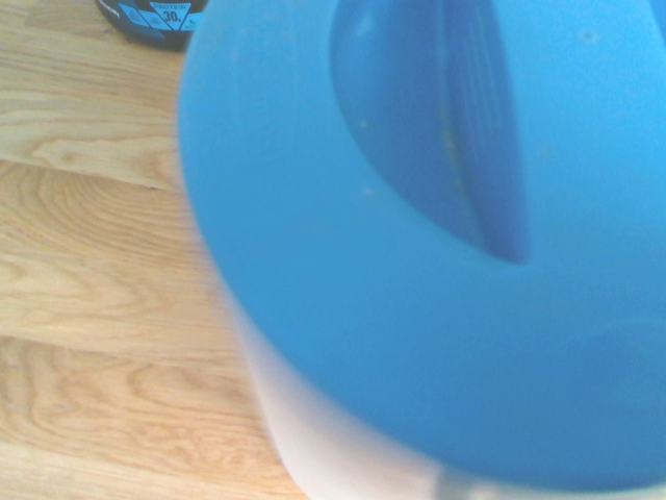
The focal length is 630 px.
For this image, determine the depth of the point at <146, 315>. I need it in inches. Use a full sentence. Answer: The z-distance from the camera to the point at <146, 315> is 11.6 inches.
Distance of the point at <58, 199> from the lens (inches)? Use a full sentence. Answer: The distance between the lens and the point at <58, 199> is 12.4 inches.
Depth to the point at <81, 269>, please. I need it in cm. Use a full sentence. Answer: The camera sees the point at <81, 269> at a depth of 30.2 centimeters.
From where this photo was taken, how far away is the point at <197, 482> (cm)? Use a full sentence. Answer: Measured from the camera, the point at <197, 482> is 26.6 centimeters away.
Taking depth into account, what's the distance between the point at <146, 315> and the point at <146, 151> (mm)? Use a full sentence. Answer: As the crow flies, the point at <146, 315> to the point at <146, 151> is 90 millimeters.
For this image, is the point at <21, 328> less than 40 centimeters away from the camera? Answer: Yes.
